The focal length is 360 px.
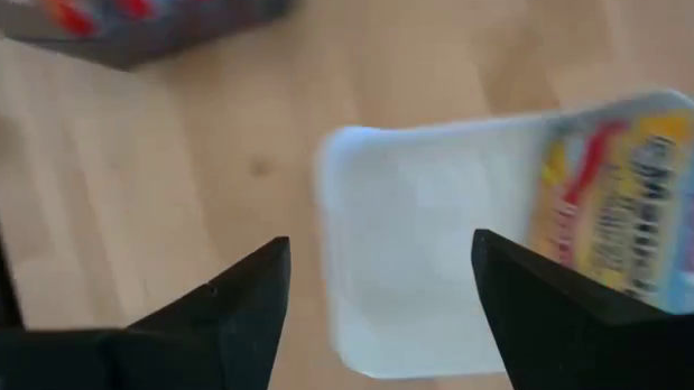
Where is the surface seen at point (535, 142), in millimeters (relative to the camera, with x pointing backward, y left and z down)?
(-254, -131, -36)

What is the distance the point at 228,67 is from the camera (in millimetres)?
281

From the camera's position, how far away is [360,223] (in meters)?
0.265

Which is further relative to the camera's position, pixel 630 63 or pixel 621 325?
pixel 630 63

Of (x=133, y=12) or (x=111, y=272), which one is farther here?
(x=111, y=272)

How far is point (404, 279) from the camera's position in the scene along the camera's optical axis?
26.1 centimetres

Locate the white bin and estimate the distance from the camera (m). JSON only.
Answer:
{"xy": [434, 261], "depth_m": 0.259}

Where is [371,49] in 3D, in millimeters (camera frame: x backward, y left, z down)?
(-268, -18, -107)

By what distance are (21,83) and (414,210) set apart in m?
0.341

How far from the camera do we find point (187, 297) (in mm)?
69

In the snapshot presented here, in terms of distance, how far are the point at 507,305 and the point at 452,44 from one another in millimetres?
224

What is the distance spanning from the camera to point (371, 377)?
26.3 cm

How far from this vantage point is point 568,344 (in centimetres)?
6.7

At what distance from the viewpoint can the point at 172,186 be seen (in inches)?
11.00

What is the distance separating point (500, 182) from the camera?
25.5 cm

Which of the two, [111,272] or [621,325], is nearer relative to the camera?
[621,325]

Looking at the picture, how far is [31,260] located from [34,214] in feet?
0.122

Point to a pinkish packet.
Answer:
(613, 216)
